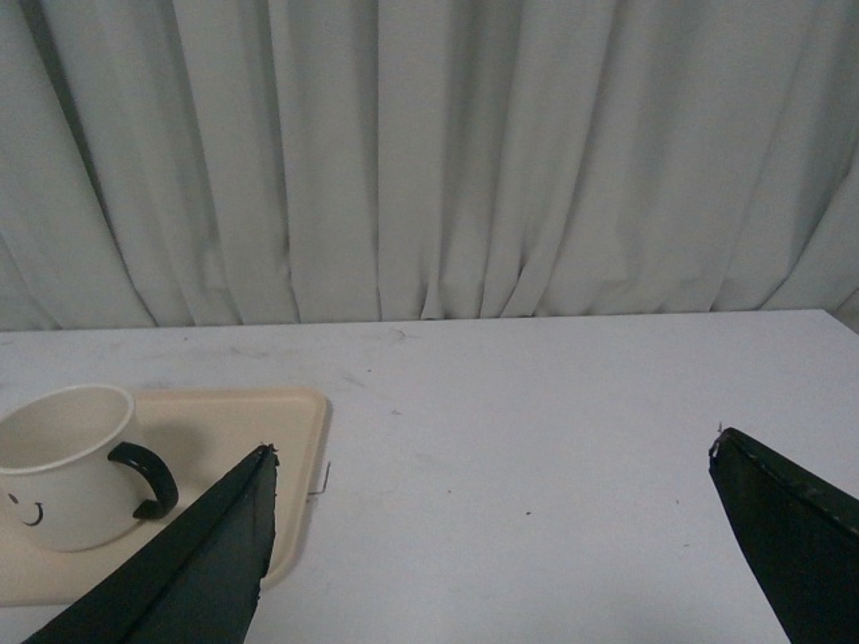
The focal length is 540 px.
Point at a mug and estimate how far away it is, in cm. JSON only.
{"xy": [67, 467], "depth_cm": 34.1}
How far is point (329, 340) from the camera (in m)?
0.635
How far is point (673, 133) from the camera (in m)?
0.531
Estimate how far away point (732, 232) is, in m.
0.597
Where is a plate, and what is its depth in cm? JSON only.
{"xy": [289, 444], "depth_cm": 48.0}
